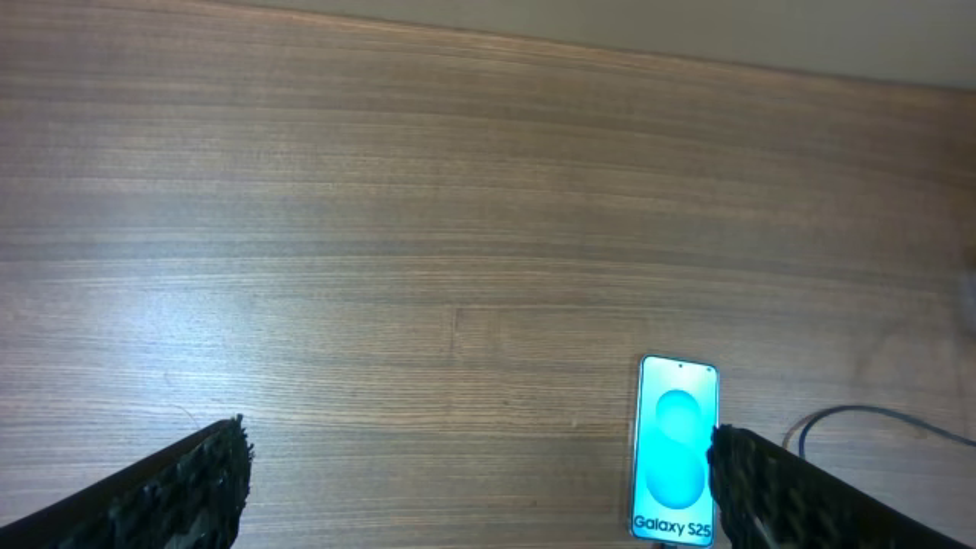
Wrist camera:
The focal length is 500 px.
Identify whether the phone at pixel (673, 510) is left or right of the gripper in the image. -> Right
With 0.5 meters more along my pointing direction, would I still be short of the phone? Write 1 for yes and 0 for no. -> 0
My hand camera: how far up or down to the phone from my aim? (in metres) -> 0.275 meters down
